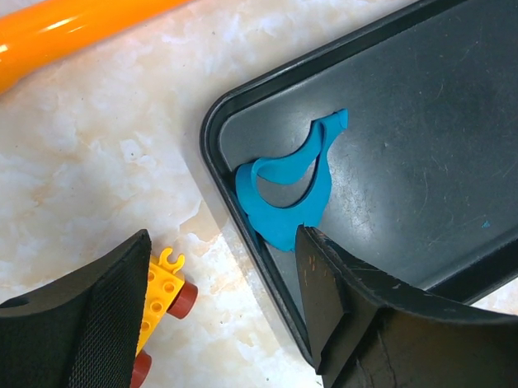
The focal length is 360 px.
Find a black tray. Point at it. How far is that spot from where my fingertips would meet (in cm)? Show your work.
Where the fingertips would meet: pixel (228, 236), depth ≈ 14.9 cm
Black tray: pixel (449, 210), depth ≈ 30.9 cm
Forward = object depth − fingertip depth = 30.9 − 14.9 = 16.0 cm
Right of the fingertips ≈ 19.3 cm
Down from the fingertips ≈ -0.2 cm
Straight-line distance = √(forward² + right² + down²) = √(16.0² + 19.3² + (-0.2)²) = 25.1 cm
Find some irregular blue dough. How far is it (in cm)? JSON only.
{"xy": [275, 221], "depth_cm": 28.2}
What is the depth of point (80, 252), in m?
0.266
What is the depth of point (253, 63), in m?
0.275
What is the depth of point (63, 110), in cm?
25.8
